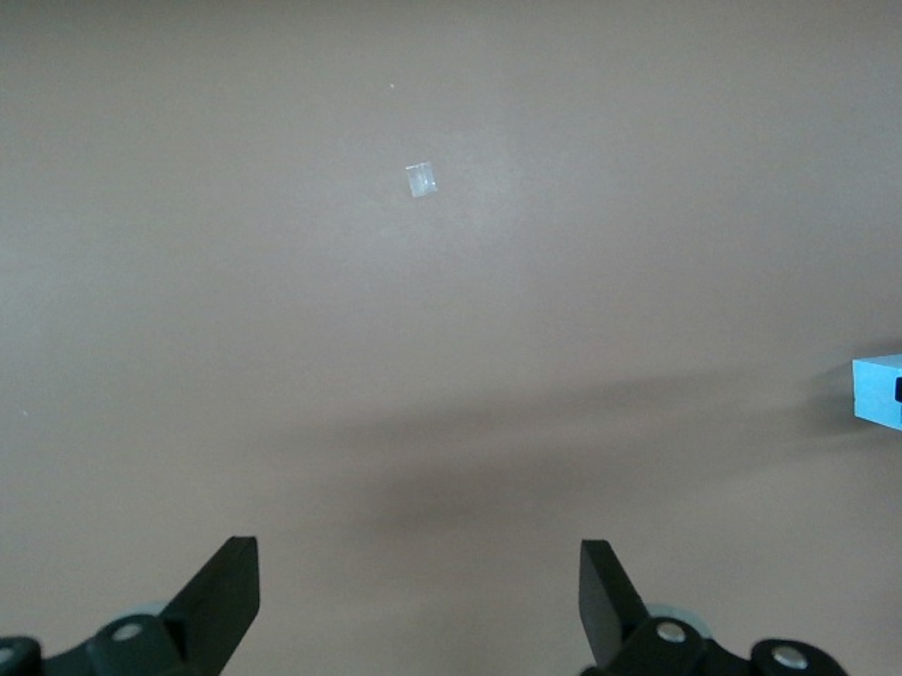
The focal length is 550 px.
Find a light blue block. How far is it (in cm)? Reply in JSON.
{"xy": [875, 373], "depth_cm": 52.5}
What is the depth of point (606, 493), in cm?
56.6
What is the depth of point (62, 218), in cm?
53.9
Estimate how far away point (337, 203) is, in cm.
53.4
